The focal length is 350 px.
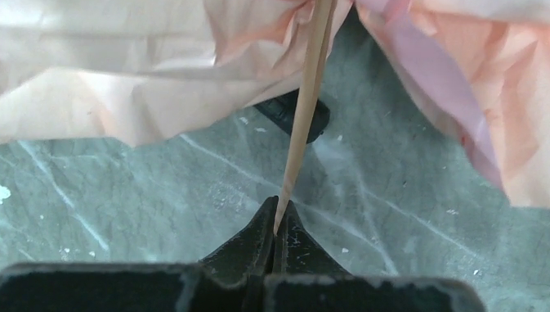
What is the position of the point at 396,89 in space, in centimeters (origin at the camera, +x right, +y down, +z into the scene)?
(5.0, -2.7, 14.3)

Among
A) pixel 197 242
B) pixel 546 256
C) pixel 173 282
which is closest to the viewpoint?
pixel 173 282

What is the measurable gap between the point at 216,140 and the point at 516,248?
14.0cm

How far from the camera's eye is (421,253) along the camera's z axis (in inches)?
6.01

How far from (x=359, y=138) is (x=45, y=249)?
0.184 metres

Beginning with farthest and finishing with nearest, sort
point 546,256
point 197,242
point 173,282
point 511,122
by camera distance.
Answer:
point 197,242 → point 546,256 → point 511,122 → point 173,282

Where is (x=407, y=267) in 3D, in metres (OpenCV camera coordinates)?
(0.060, 0.050, 0.155)

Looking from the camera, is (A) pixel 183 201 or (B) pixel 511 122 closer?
(B) pixel 511 122

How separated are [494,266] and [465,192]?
3.6 centimetres

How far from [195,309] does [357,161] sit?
0.411 ft

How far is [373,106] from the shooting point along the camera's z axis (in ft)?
0.479

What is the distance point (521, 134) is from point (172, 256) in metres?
0.162

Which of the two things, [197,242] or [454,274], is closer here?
[454,274]

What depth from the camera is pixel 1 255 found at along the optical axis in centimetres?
21.2

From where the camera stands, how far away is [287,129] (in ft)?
0.489

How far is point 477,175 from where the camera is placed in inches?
5.55

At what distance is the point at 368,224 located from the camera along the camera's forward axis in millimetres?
156

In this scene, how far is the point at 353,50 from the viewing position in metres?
0.144

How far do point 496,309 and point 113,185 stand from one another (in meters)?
0.192

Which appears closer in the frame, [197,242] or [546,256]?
[546,256]

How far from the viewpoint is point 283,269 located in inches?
3.05

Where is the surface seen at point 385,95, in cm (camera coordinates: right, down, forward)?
(4.6, -2.5, 14.4)

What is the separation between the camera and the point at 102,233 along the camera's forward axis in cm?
19.2
